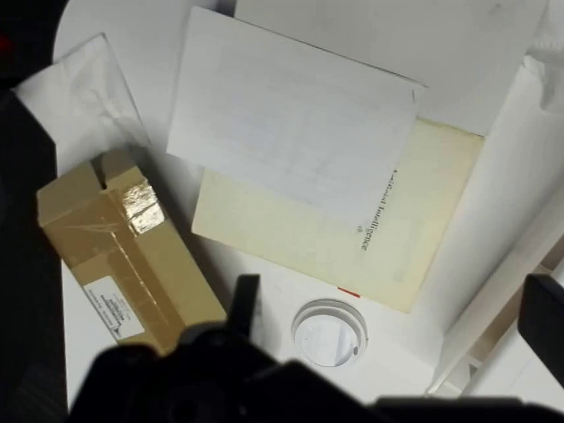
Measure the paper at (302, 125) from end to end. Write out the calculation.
Real span ≈ 21.0 cm
Edge pixels: (178, 82), (397, 158)
Apparent span = √((397 − 178)² + (158 − 82)²) = 232 px
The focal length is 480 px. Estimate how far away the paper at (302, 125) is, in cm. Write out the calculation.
Distance = focal length × real span / apparent span = 480 × 21.0 / 232 = 43.4 cm
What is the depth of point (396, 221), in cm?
45.1
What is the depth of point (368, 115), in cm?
42.0
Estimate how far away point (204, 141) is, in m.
0.46
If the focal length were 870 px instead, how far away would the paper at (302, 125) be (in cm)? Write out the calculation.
Distance = focal length × real span / apparent span = 870 × 21.0 / 232 = 78.8 cm
